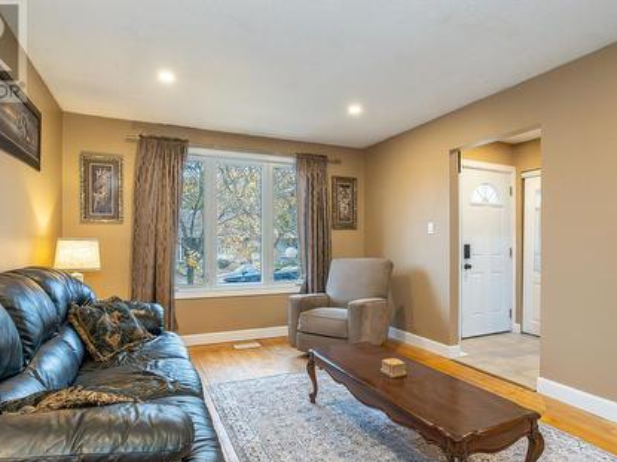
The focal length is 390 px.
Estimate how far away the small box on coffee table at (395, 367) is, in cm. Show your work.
Edges: (380, 368), (406, 369)
Physical size ≈ 14.5 cm
Size in pixels = √((406 − 380)² + (369 − 368)²) = 26 px
Depth = focal length × physical size ÷ size in pixels = 390 × 14.5 ÷ 26 = 217.5 cm
